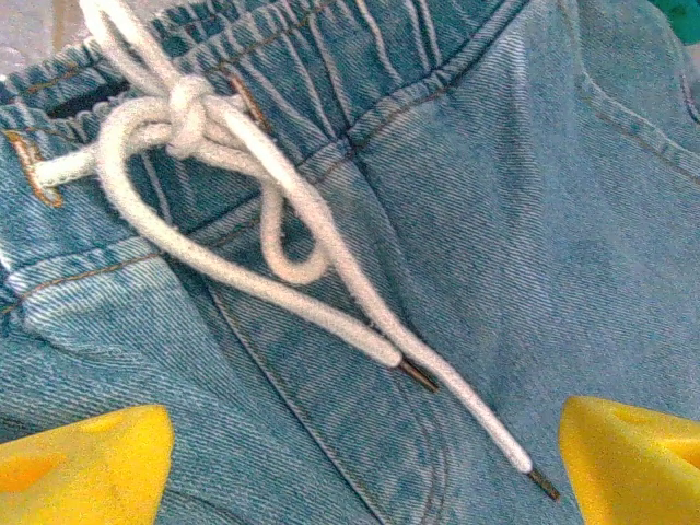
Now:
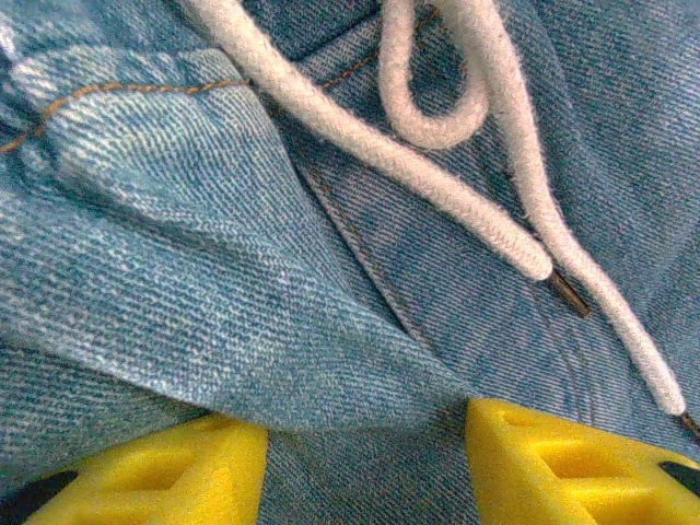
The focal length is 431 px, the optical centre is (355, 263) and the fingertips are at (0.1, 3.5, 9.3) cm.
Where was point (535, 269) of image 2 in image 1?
[384, 360]
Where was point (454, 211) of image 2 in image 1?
[316, 322]
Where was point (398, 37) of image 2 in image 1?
[270, 214]
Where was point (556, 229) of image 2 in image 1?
[396, 333]
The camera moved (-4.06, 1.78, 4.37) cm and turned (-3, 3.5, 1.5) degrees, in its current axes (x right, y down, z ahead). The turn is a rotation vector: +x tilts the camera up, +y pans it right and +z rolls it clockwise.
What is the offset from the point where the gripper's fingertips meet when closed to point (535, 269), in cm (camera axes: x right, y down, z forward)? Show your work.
In image 1: (384, 360)
Lens distortion: small
With the camera's turn undone = (384, 360) rotated by (3, -3.5, -1.5) degrees = (360, 336)
Parallax in x = 360 - 535 = -175 px
Pixels from centre = 360 - 355 = 5 px
Depth = (focal length * move right - pixels from centre * move ahead) / parallax = (431 * (-4.06) - 5 * 4.37) / (-175) = (-1749.86 - 21.85) / (-175) = -1771.71 / (-175) = 10.1 cm
Right of the camera = (x - centre x) * depth / focal length = (535 - 355) * 10.1 / 431 = 4.2 cm
Down from the camera = (y - centre y) * depth / focal length = (269 - 263) * 10.1 / 431 = 0.1 cm
From the fingertips = (right, down, depth) - fingertips = (4.2, 0.1, 10.1) - (0.1, 3.5, 9.3) = (4.1, -3.4, 0.8) cm
If I closed now, would that point be between the fingertips? no
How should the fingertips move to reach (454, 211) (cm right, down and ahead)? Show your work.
In image 1: (316, 322)
Lens distortion: small
With the camera's turn undone = (316, 322) rotated by (3, -3.5, -1.5) degrees = (291, 301)
Parallax in x = 291 - 454 = -163 px
Pixels from centre = 291 - 355 = -64 px
Depth = (focal length * move right - pixels from centre * move ahead) / parallax = (431 * (-4.06) - (-64) * 4.37) / (-163) = (-1749.86 - (-279.68)) / (-163) = -1470.18 / (-163) = 9.0 cm
Right of the camera = (x - centre x) * depth / focal length = (454 - 355) * 9.0 / 431 = 2.1 cm
Down from the camera = (y - centre y) * depth / focal length = (211 - 263) * 9.0 / 431 = -1.1 cm
From the fingertips = (right, down, depth) - fingertips = (2.1, -1.1, 9.0) - (0.1, 3.5, 9.3) = (2.0, -4.6, -0.3) cm
If I closed now, would that point be between the fingertips? no
